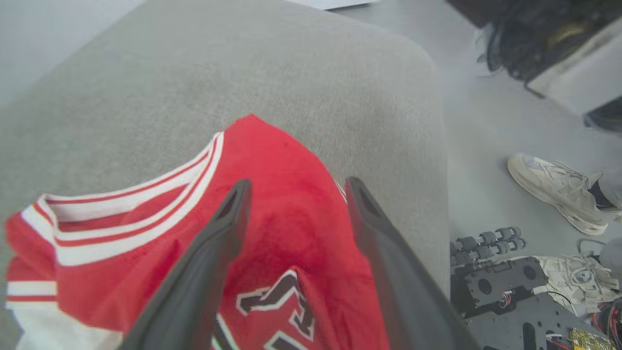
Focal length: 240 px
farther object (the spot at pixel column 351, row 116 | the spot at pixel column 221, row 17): The spot at pixel column 221, row 17.
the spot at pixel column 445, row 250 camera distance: 21.3 centimetres.
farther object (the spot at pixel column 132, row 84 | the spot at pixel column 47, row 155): The spot at pixel column 132, row 84.
